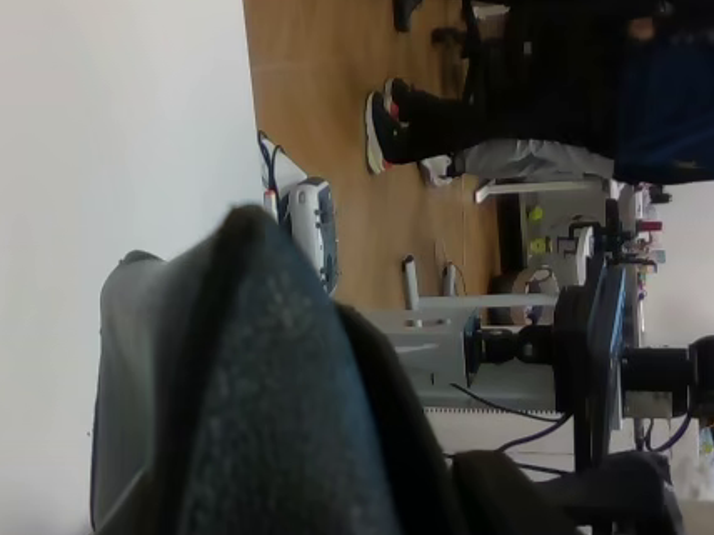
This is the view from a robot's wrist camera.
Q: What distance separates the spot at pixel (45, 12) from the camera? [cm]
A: Around 49.4 cm.
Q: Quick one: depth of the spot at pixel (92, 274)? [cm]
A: Around 53.3 cm.
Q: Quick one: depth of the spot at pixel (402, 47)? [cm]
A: Around 326.1 cm.
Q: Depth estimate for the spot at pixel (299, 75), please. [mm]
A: Around 2452 mm.
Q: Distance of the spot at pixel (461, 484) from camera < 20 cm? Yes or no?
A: Yes.
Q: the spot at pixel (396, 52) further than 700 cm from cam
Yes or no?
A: No.
